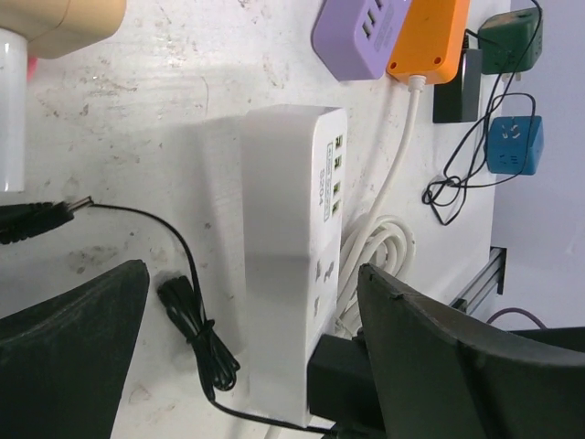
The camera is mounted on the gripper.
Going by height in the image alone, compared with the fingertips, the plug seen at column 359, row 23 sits higher.
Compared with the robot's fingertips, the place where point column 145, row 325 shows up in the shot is lower.
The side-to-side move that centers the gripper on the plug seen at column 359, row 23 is 61 mm to the right.
